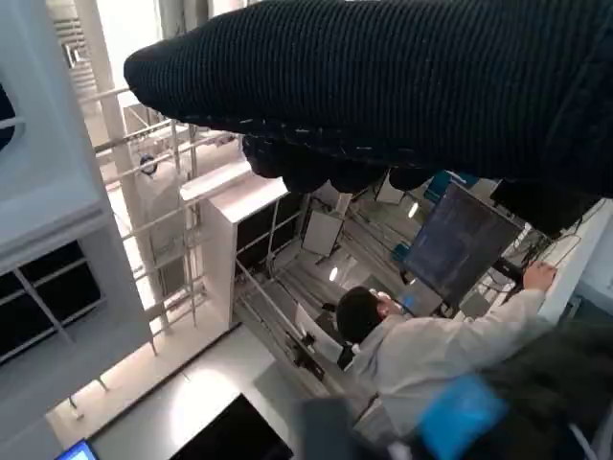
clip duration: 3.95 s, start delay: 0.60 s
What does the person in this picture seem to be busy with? They seem to be working at a desk with a computer monitor.
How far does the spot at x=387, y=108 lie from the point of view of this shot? 6.3 cm
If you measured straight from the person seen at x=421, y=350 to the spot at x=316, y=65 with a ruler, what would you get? 113.5 cm
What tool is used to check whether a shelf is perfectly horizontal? A spirit level
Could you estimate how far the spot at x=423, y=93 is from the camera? 6.0 cm
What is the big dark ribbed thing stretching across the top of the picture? Part of a black gripper or glove
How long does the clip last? The clip lasts 3.95 seconds.
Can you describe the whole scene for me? This is a tilted view of a bright indoor workspace with white metal frames, railings and equipment. Someone with dark hair and a pale top is near a dark monitor. A large black ribbed shape fills much of the top of the view.
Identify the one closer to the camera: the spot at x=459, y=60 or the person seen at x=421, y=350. The spot at x=459, y=60
